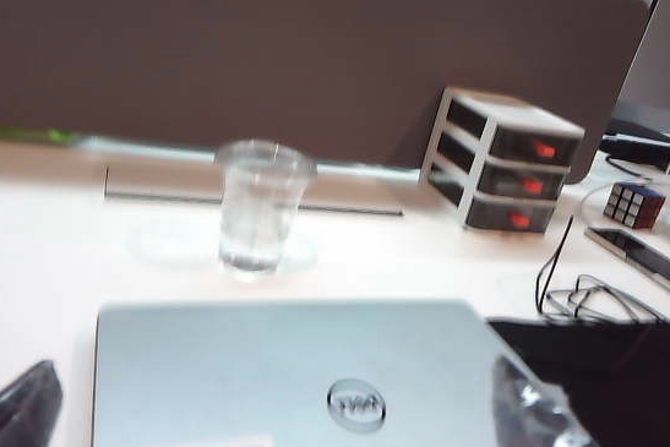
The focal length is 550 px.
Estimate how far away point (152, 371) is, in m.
0.36
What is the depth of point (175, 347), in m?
0.38
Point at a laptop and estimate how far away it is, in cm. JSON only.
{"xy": [293, 376], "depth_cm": 38.0}
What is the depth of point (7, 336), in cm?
38.7
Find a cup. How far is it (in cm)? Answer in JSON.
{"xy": [260, 211], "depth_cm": 49.1}
